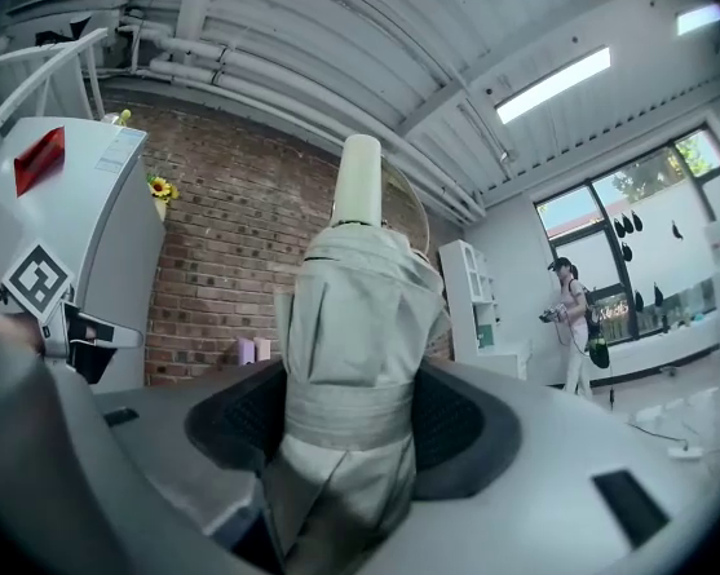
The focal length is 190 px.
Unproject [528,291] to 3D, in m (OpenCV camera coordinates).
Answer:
(2.267, 0.108, 2.209)

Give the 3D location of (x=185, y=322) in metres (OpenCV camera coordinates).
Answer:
(-0.777, 0.179, 0.693)

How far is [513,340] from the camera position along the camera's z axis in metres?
2.27

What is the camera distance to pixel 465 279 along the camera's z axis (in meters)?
1.87

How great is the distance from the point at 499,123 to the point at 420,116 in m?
0.95

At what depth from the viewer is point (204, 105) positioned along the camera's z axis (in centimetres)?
80.4

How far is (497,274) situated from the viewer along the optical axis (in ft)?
8.36

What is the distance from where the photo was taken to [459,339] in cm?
187.8

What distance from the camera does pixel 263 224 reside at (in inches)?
39.84

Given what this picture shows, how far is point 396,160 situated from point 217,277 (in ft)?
5.64

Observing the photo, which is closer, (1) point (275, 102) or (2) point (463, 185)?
(1) point (275, 102)

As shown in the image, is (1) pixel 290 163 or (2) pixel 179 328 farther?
(1) pixel 290 163

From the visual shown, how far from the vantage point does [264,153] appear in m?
1.08

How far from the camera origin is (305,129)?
1157mm

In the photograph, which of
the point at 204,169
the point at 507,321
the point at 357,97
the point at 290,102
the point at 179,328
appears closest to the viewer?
the point at 179,328

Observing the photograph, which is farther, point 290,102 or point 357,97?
point 357,97

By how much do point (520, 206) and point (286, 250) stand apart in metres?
3.23

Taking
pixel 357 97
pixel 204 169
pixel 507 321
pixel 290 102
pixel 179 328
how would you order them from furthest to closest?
pixel 507 321 > pixel 357 97 > pixel 290 102 > pixel 204 169 > pixel 179 328

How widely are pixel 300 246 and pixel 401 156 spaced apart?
4.428 feet

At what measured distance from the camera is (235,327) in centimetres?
83.7

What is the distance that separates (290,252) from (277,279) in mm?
187

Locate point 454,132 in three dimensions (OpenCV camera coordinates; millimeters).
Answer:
(1049, -1632, 1608)

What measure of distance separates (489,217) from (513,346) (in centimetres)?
194.3
